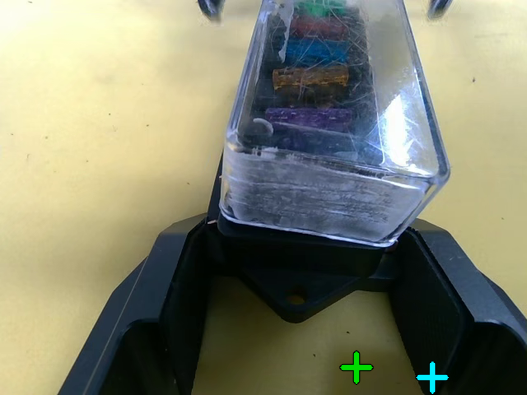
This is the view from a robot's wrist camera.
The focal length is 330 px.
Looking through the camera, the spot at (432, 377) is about 2.6 inches away.
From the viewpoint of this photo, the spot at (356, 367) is 3.1 inches away.
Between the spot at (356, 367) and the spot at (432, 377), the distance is 0.7 inches.
